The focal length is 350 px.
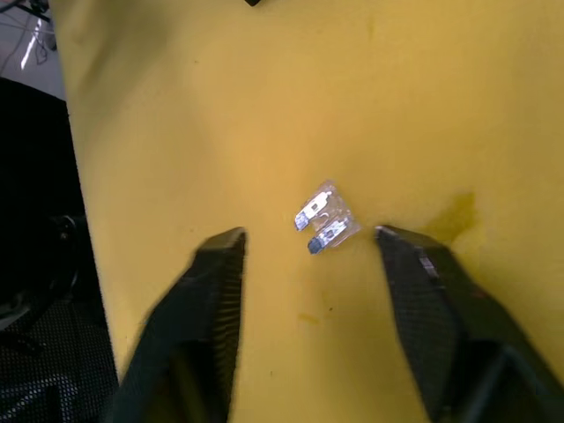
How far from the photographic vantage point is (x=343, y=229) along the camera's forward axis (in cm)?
11.3

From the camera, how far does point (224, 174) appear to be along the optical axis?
0.157 m

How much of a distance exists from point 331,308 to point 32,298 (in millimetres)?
293

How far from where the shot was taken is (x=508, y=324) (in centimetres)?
6.0

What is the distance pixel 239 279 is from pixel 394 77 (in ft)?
0.263

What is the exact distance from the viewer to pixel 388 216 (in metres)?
0.107

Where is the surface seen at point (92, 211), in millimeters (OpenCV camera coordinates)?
(-132, 2, 238)

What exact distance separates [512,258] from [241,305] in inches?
2.70

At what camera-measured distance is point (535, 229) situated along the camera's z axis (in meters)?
0.085

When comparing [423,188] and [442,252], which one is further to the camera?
[423,188]

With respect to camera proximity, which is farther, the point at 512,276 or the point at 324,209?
the point at 324,209

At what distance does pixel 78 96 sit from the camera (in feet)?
0.891

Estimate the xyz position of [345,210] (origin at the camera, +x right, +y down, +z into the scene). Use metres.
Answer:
(0.020, 0.000, 0.114)

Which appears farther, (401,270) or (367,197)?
(367,197)

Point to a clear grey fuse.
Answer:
[325,218]

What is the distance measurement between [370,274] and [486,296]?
0.044m

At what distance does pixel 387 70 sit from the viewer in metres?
0.114

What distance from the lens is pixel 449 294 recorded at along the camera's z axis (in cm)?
6.3
